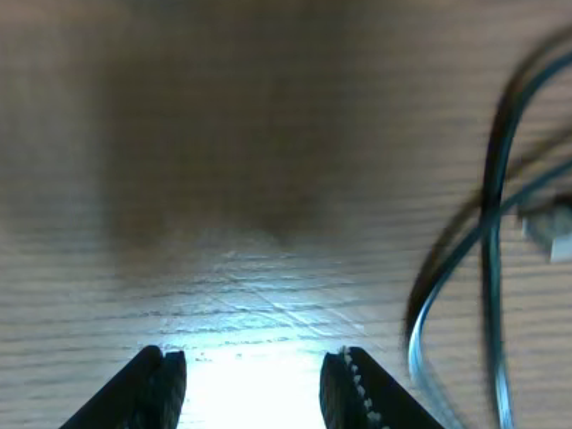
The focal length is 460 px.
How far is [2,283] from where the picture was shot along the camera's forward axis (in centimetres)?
12.1

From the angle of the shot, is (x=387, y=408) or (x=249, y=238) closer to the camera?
(x=387, y=408)

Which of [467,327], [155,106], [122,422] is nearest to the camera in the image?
[122,422]

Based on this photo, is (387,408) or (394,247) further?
(394,247)

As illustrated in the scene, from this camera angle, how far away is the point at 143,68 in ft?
0.39

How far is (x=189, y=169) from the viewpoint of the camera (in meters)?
0.12

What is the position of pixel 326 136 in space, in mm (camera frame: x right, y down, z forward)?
(11, -21, 127)

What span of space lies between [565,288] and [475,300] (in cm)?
2.9

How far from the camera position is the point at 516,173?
136mm

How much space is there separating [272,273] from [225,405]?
42 millimetres

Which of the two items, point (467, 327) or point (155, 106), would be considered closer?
point (155, 106)

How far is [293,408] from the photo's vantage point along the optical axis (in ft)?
0.45

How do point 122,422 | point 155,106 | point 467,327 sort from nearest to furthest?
point 122,422
point 155,106
point 467,327

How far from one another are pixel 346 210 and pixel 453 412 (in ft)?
0.24

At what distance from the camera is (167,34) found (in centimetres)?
11.7

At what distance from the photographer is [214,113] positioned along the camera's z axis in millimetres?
122

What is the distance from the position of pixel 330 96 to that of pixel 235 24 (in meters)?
0.03

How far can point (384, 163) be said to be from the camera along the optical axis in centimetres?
13.0

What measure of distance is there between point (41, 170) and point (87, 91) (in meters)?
0.02

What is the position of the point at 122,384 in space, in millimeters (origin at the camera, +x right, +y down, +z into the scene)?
(-27, 27, 73)

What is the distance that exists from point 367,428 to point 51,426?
0.10 m

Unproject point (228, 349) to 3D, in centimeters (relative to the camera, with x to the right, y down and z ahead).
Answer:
(-1.7, 3.9, 13.2)

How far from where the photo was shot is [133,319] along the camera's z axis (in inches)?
5.00
